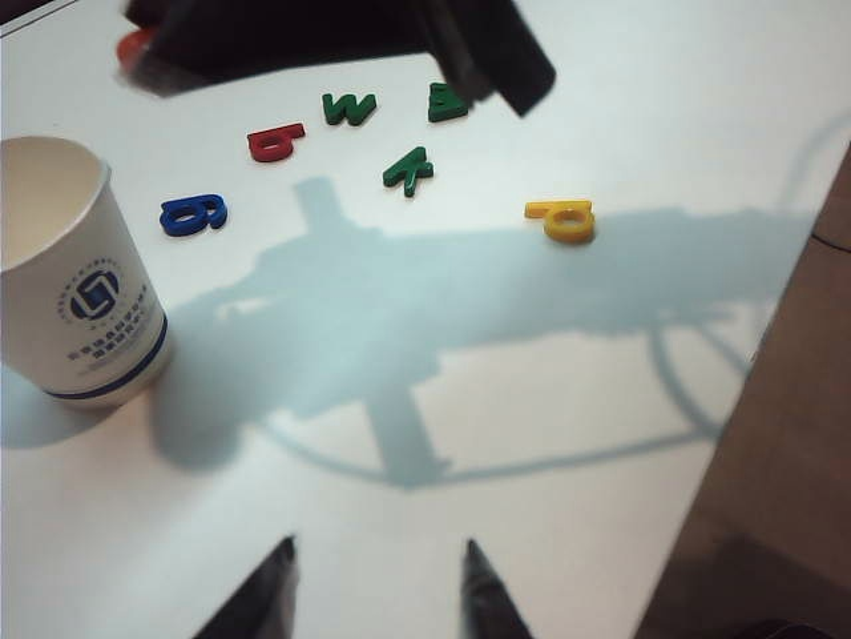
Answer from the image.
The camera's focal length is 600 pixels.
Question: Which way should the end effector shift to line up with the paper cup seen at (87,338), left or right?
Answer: left

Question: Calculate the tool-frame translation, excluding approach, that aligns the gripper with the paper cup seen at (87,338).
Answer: left: 11.1 centimetres and down: 2.6 centimetres

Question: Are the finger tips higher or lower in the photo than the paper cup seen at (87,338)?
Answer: lower

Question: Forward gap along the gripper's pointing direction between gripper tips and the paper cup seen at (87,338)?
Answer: 11.2 centimetres

